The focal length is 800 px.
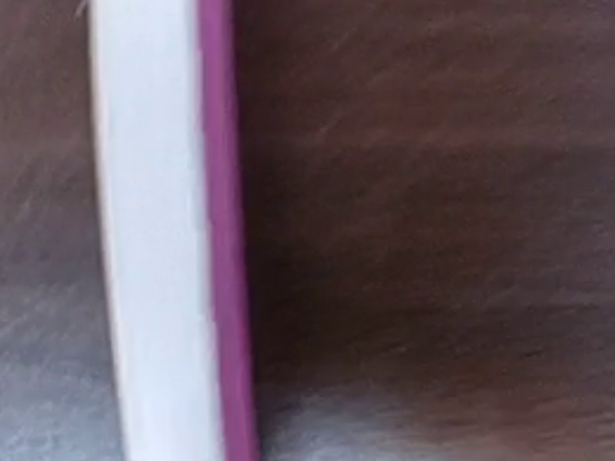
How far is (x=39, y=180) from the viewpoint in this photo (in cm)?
13.6

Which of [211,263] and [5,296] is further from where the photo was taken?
[5,296]

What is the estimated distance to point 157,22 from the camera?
11.0 centimetres

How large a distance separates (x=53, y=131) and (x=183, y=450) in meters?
0.059

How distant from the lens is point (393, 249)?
128 millimetres

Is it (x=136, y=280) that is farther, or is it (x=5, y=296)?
(x=5, y=296)

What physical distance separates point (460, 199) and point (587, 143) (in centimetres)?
2.3

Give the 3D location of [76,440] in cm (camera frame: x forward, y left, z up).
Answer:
(14.1, 4.3, -3.9)

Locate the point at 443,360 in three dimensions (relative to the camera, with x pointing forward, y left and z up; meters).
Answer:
(0.129, -0.022, -0.021)

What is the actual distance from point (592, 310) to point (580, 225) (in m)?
0.014

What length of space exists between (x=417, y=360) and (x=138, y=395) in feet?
0.148

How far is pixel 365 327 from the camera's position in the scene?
13.0 cm

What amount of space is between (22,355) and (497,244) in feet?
0.284

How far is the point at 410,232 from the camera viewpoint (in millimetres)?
127

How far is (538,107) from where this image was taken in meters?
0.122

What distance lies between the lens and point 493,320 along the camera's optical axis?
12.7 cm

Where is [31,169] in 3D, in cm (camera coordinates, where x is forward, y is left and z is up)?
(13.6, 4.9, 1.1)

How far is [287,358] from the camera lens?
133mm

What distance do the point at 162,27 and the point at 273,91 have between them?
0.080 feet

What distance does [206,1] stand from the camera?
116 millimetres
